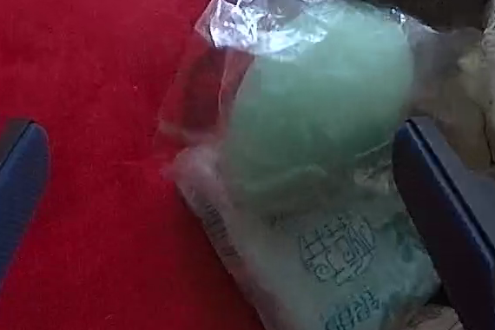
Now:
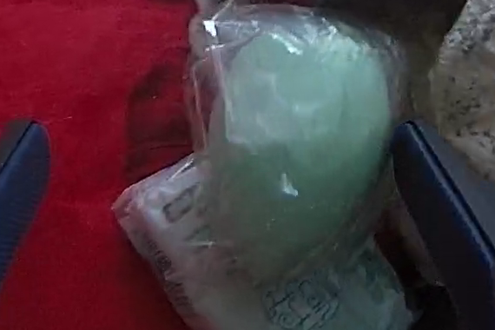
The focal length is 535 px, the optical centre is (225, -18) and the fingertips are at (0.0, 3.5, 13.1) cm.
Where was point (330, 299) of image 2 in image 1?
[363, 254]
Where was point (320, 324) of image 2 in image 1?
[352, 277]
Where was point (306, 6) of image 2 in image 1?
out of view
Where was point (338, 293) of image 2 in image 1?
[371, 249]
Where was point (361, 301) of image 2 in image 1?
[391, 259]
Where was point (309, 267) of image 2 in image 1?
[344, 224]
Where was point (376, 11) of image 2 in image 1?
out of view
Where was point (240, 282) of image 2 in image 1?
[282, 235]
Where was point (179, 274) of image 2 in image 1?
[226, 226]
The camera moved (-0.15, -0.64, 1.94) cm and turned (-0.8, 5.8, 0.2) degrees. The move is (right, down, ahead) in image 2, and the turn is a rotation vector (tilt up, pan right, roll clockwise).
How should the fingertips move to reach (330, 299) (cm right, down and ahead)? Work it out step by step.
In image 1: (363, 254)
Lens distortion: too large to triangulate
Estimated depth: about 11.7 cm
Right of the camera: about 2.7 cm
Down from the camera: about 8.1 cm
Offset = (right, down, depth) - fingertips = (2.7, 8.1, 11.7) - (0.0, 3.5, 13.1) = (2.7, 4.6, -1.4) cm
Would the fingertips close on that exact spot? no
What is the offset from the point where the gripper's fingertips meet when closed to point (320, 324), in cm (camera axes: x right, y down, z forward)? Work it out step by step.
In image 1: (352, 277)
Lens distortion: too large to triangulate
Estimated depth: about 11.3 cm
Right of the camera: about 2.4 cm
Down from the camera: about 8.6 cm
Offset = (right, down, depth) - fingertips = (2.4, 8.6, 11.3) - (0.0, 3.5, 13.1) = (2.4, 5.1, -1.8) cm
Would the fingertips close on that exact spot? no
